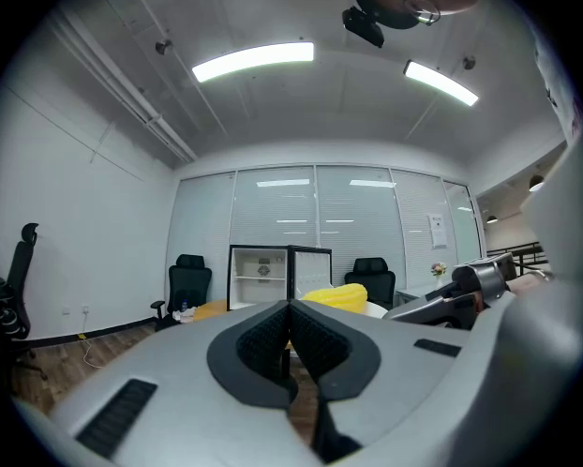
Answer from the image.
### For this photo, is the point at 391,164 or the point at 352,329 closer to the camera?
the point at 352,329

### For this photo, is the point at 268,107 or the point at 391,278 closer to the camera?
the point at 391,278

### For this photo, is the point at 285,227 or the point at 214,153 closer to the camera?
the point at 285,227

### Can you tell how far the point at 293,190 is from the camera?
around 170 cm

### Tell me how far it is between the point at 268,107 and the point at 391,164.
around 220 cm

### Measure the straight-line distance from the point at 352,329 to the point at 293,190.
around 173 cm

